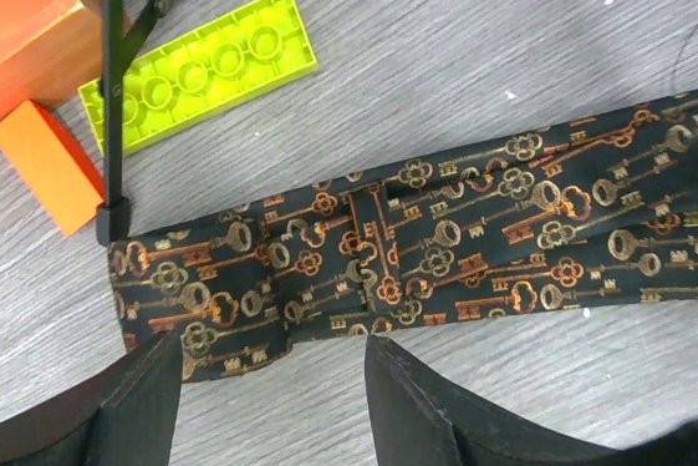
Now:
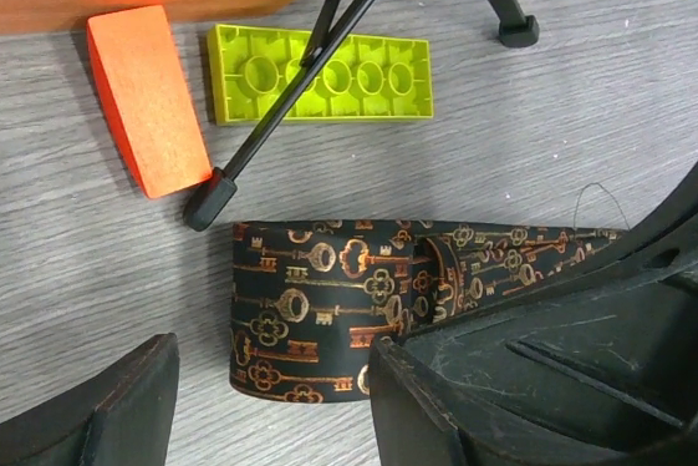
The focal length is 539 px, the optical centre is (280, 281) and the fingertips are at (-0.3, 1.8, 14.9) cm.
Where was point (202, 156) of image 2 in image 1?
[89, 198]
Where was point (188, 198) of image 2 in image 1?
[96, 230]
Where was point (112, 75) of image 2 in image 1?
[19, 166]
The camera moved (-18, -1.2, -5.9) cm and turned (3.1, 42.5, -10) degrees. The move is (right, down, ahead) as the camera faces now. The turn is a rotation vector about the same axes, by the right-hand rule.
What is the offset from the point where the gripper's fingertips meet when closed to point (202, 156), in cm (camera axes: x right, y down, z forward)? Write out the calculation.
Match in image 1: (89, 198)
Lens distortion: small
Corrected for the turn = (89, 198) rotated by (-3.1, -42.5, 10) degrees = (-670, 44)
Parallax in x = -670 - 202 = -872 px
Pixels from centre = -670 - 280 = -950 px
Depth = (focal length * move right - pixels from centre * move ahead) / parallax = (539 * (-18) - (-950) * (-5.9)) / (-872) = (-9702 - 5605) / (-872) = -15307 / (-872) = 17.6 cm
Right of the camera = (x - centre x) * depth / focal length = (202 - 280) * 17.6 / 539 = -2.5 cm
Down from the camera = (y - centre y) * depth / focal length = (156 - 281) * 17.6 / 539 = -4.1 cm
Offset = (right, down, depth) - fingertips = (-2.5, -4.1, 17.6) - (-0.3, 1.8, 14.9) = (-2.2, -5.9, 2.7) cm
Between the fingers? no
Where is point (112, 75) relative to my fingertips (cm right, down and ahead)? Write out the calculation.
Match in image 1: (19, 166)
Lens distortion: small
Corrected for the turn = (19, 166) rotated by (-3.1, -42.5, 10) degrees = (-949, -99)
Parallax in x = -949 - 112 = -1061 px
Pixels from centre = -949 - 280 = -1229 px
Depth = (focal length * move right - pixels from centre * move ahead) / parallax = (539 * (-18) - (-1229) * (-5.9)) / (-1061) = (-9702 - 7251.1) / (-1061) = -16953.1 / (-1061) = 16.0 cm
Right of the camera = (x - centre x) * depth / focal length = (112 - 280) * 16.0 / 539 = -5.0 cm
Down from the camera = (y - centre y) * depth / focal length = (75 - 281) * 16.0 / 539 = -6.1 cm
Offset = (right, down, depth) - fingertips = (-5.0, -6.1, 16.0) - (-0.3, 1.8, 14.9) = (-4.7, -7.9, 1.1) cm
Between the fingers? no
